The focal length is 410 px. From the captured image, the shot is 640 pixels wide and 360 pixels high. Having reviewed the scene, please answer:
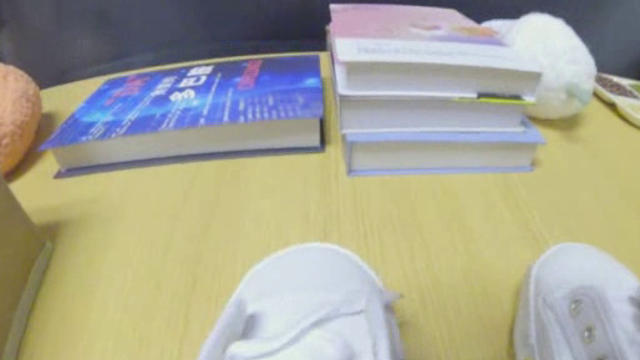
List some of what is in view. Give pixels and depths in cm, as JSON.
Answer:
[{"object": "yellow worktop", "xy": [455, 242], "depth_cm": 25.8}, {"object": "blue book", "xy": [193, 111], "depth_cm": 34.9}]

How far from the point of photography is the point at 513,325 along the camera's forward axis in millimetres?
195

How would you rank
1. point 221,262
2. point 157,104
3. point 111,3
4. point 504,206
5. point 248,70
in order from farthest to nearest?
point 111,3 → point 248,70 → point 157,104 → point 504,206 → point 221,262

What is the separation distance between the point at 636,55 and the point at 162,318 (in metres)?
0.875

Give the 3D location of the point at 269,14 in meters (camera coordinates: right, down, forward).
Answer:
(-0.094, -0.321, 0.636)

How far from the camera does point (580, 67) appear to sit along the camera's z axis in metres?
0.345

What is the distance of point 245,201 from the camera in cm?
30.3

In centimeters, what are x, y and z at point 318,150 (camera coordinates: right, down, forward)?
(-0.2, -3.0, 35.3)

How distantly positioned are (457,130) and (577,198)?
0.403 ft

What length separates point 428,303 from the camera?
215mm

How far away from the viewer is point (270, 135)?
0.338 metres

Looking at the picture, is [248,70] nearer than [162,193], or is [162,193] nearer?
[162,193]

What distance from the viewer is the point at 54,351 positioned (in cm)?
19.0

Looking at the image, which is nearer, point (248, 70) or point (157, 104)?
point (157, 104)

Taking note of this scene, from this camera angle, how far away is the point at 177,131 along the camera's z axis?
1.067 feet

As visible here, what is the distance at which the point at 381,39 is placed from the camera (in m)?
0.333

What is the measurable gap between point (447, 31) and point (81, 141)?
35.7 centimetres

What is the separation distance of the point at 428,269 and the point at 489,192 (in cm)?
10.9
